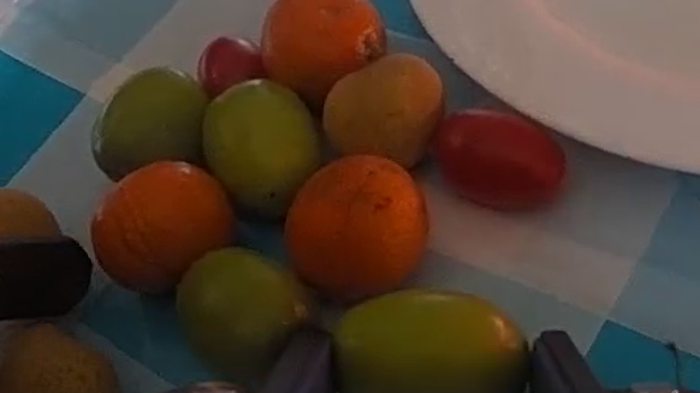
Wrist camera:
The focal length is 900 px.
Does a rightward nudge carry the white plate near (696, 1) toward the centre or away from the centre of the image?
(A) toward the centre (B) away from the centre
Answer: (B)
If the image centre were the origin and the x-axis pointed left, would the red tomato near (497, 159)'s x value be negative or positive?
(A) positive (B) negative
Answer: (B)
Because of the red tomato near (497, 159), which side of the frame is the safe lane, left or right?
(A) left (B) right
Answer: (A)
